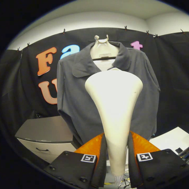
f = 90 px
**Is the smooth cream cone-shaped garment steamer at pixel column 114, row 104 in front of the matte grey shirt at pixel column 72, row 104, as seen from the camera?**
Yes.

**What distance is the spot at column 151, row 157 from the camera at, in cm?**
It's about 4.4 cm away.

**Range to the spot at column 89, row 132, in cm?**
I'd estimate 35.1 cm.

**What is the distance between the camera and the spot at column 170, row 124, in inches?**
The depth is 31.1 in.

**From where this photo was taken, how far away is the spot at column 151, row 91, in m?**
Roughly 0.323 m from the viewpoint.

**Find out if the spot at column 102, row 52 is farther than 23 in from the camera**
No.

